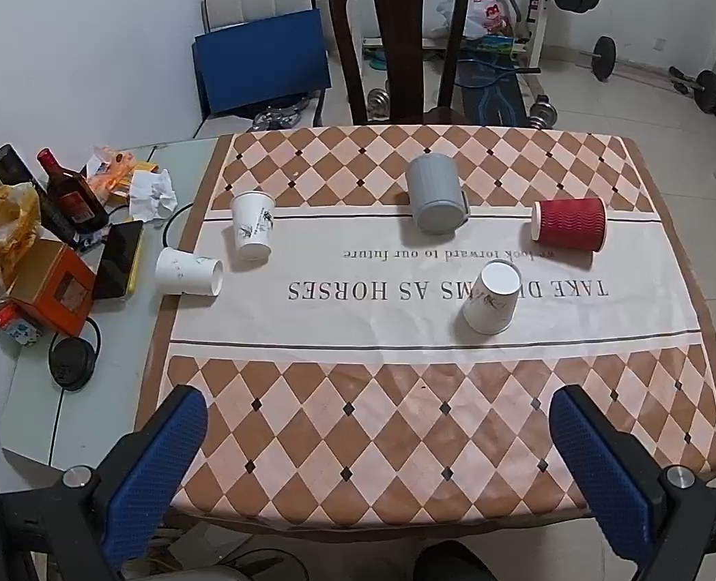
less depth (the spot at (215, 54) vs the table at pixel (707, 416)): The table at pixel (707, 416).
sensor-to-spot at (447, 68) distance: 120.5 cm.
the spot at (292, 157) depth estimate: 75.3 cm.
estimated depth of the spot at (700, 219): 149.8 cm.
distance between the table at pixel (707, 416) and the spot at (700, 219): 163.0 cm.
